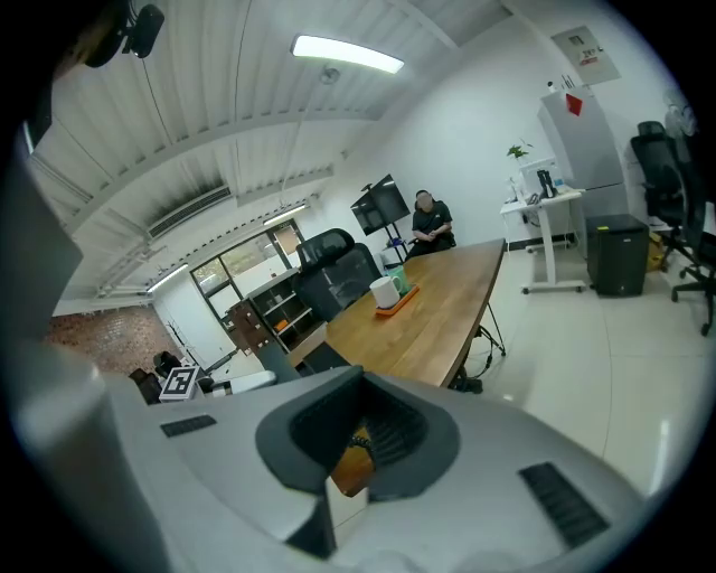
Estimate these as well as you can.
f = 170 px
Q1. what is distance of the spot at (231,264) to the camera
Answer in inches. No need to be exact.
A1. About 143 in from the camera.

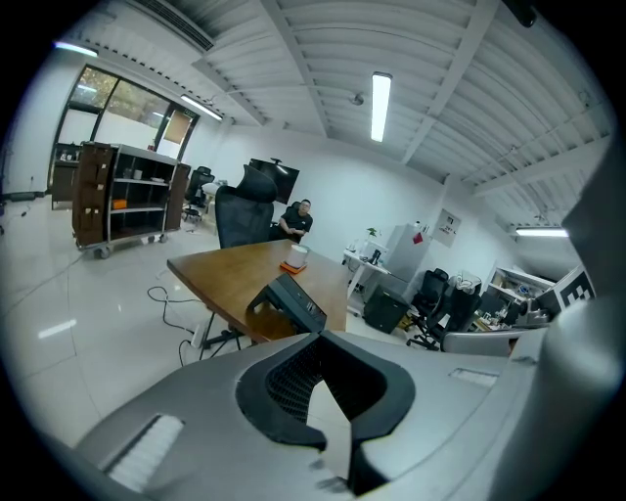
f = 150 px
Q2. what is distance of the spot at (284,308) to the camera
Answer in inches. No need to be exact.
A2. About 12 in from the camera.

